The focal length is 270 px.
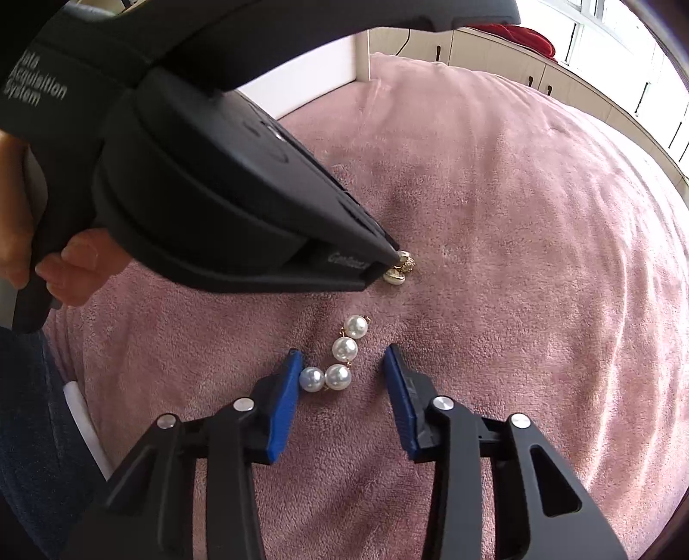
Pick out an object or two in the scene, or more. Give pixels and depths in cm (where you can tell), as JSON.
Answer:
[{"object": "earring", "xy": [400, 269]}, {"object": "end pearl", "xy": [311, 379], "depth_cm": 10.6}]

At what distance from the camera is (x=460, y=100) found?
0.234 metres

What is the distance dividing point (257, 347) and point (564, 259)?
193 millimetres

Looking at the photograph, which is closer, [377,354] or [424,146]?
[377,354]

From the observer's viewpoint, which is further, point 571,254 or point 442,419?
point 571,254

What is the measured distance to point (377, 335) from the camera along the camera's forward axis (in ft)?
0.399

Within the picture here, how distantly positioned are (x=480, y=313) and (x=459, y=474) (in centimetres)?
9.0

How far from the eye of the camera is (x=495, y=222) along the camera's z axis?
0.148m

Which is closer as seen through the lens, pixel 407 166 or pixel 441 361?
pixel 441 361

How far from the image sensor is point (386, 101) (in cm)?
23.5

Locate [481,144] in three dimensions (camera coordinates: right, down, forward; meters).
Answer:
(0.122, -0.127, 0.188)

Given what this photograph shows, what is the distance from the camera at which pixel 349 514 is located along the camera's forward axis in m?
0.081

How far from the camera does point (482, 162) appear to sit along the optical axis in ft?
0.581

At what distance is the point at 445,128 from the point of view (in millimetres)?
202

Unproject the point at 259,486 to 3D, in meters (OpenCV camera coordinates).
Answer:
(-0.037, 0.087, 0.086)

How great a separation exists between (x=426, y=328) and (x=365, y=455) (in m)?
0.065

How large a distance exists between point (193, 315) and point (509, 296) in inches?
6.80

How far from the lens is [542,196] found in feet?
0.516
